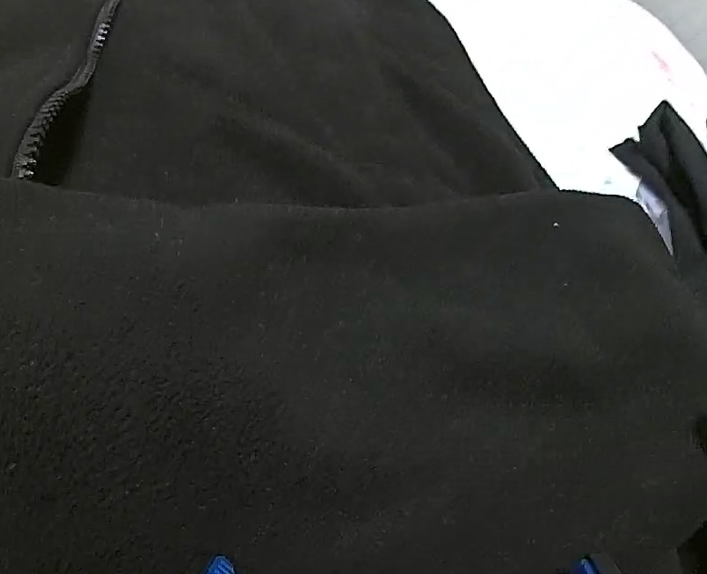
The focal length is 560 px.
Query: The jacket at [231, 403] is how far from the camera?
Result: Seen from the camera, the jacket at [231, 403] lies at a depth of 11.4 centimeters.
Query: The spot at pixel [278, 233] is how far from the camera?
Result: Seen from the camera, the spot at pixel [278, 233] lies at a depth of 14.2 centimeters.
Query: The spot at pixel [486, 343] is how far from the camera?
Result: Seen from the camera, the spot at pixel [486, 343] lies at a depth of 14.5 centimeters.
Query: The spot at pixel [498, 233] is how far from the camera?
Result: Seen from the camera, the spot at pixel [498, 233] lies at a depth of 17.0 centimeters.
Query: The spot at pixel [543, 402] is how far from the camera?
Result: Seen from the camera, the spot at pixel [543, 402] lies at a depth of 14.2 centimeters.
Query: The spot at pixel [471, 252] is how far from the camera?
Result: Seen from the camera, the spot at pixel [471, 252] lies at a depth of 16.3 centimeters.
